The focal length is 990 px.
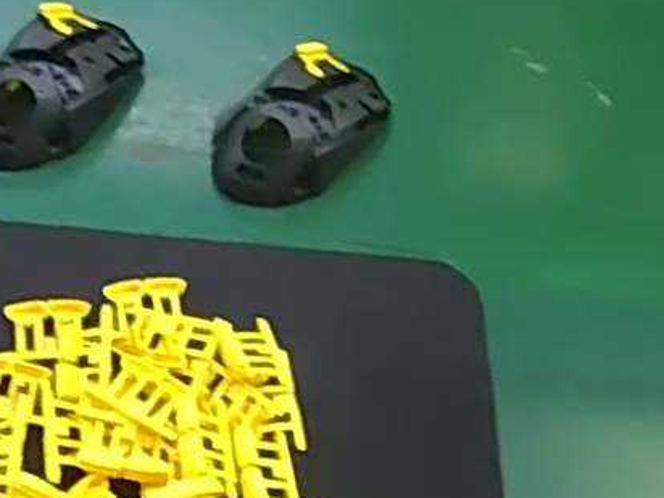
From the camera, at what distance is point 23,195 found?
0.504 metres

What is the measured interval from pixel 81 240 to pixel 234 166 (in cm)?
8.8

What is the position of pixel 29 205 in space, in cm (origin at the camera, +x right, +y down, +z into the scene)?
(-15.7, -2.2, 50.1)

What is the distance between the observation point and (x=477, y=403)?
45.6cm

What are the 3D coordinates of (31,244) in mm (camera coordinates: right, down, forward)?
(-153, -2, 493)

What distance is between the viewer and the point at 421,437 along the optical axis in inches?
17.94

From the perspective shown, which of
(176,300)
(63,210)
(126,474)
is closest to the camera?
(126,474)

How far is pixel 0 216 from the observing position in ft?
1.619

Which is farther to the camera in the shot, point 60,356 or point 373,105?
point 373,105

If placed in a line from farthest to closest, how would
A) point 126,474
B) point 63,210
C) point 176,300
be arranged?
point 63,210
point 176,300
point 126,474

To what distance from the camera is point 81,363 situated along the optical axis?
0.423 metres

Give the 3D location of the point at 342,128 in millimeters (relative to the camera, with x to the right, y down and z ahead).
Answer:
(6, -64, 526)

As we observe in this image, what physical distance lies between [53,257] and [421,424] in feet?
0.655

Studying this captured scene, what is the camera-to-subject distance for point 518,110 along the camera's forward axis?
814mm

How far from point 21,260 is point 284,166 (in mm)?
142

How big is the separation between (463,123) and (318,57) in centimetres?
29.2

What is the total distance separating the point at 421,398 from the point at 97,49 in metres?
0.257

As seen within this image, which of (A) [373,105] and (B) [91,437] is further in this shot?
(A) [373,105]

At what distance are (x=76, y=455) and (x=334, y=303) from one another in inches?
5.87

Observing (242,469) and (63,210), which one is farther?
(63,210)

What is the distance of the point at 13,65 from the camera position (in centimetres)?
50.5

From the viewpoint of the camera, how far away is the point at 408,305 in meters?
0.481

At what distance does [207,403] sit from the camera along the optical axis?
16.55 inches
